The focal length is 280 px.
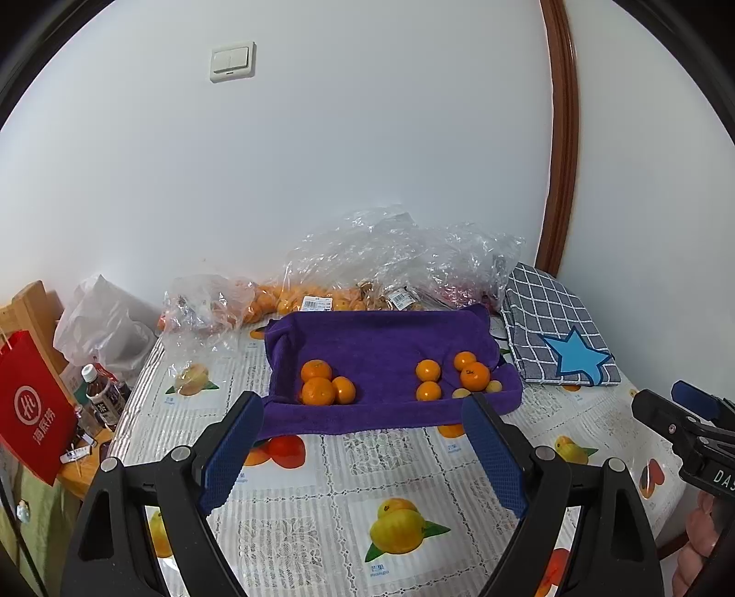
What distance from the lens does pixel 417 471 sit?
0.275 meters

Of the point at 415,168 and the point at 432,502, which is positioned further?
the point at 415,168

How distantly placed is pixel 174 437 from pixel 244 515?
14.5 cm

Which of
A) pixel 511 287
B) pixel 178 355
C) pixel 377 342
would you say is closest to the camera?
pixel 178 355

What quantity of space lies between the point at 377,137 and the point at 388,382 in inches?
18.09

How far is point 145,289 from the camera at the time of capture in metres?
0.519

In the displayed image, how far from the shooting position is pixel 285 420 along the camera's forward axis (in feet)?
0.987

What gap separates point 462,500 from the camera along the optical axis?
23.9 cm

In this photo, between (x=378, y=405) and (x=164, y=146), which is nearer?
(x=378, y=405)

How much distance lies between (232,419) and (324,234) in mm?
482

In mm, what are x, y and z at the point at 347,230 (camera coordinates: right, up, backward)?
(-32, 173, -538)

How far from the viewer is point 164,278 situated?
1.711 ft

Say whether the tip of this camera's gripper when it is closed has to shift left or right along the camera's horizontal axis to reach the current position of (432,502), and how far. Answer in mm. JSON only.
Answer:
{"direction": "right", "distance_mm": 72}

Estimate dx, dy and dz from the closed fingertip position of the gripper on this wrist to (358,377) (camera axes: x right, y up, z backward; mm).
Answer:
(-6, -49, -263)

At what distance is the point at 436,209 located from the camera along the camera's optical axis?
58.6 centimetres

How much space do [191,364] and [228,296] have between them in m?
0.133

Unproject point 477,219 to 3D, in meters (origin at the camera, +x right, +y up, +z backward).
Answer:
(0.277, 0.240, -0.617)

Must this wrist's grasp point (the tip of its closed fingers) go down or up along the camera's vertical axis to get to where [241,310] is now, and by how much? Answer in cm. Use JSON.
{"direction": "up", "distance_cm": 4.9}

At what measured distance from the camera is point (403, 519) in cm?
22.3

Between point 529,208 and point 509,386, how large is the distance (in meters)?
0.540

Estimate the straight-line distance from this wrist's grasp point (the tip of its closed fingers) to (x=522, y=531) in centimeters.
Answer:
9.6

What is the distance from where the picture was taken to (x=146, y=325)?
561 millimetres

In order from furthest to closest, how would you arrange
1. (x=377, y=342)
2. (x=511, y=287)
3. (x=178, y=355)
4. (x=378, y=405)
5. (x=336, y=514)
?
(x=511, y=287) → (x=377, y=342) → (x=178, y=355) → (x=378, y=405) → (x=336, y=514)

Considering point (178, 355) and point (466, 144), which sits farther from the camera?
point (466, 144)

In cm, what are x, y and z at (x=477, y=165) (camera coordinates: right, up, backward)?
(26.4, 35.4, -54.6)

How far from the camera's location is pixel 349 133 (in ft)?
1.530

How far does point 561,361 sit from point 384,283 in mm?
364
